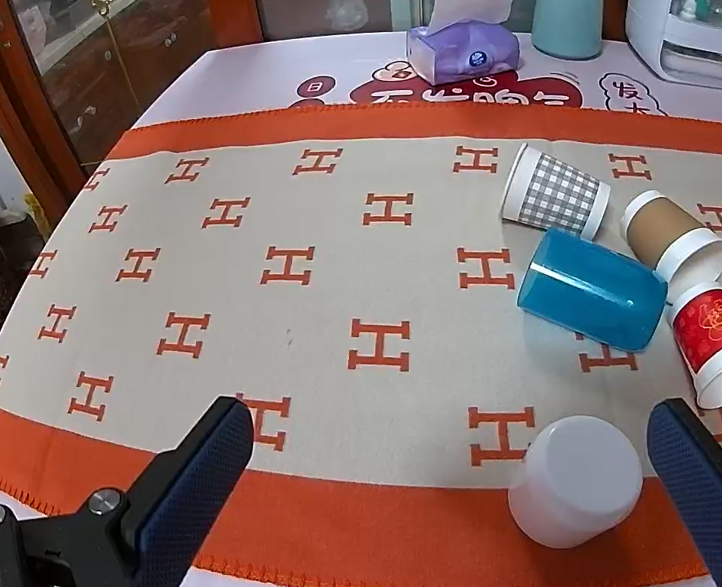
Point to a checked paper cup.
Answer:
(553, 203)

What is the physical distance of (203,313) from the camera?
0.400 meters

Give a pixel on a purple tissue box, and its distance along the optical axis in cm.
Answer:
(462, 50), 55.2 cm

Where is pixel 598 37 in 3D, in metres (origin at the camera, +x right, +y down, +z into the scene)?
(0.349, -0.394, 0.574)

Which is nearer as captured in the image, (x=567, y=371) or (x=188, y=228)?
(x=567, y=371)

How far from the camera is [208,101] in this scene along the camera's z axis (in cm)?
64.8

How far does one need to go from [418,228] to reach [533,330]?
0.472 feet

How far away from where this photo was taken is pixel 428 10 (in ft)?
2.374

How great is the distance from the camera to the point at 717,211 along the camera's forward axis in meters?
0.381

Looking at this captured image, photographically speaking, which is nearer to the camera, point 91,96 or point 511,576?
point 511,576

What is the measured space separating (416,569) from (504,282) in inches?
9.17

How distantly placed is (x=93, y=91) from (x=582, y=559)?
1.733 m

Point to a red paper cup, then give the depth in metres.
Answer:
(721, 348), 0.240 metres

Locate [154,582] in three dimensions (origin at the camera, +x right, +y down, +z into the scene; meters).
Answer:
(-0.041, 0.053, 0.069)

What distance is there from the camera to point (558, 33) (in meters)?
0.578

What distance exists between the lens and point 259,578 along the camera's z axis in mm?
261

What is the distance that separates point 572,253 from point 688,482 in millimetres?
253

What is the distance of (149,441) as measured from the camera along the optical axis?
332 millimetres

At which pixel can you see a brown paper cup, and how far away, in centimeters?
(672, 237), 30.3 centimeters

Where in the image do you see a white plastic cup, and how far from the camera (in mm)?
(574, 482), 189 mm

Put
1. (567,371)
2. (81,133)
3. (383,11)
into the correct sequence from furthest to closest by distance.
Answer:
(81,133) > (383,11) > (567,371)

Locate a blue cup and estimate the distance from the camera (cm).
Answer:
(589,298), 29.7 cm

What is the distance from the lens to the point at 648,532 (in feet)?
0.763
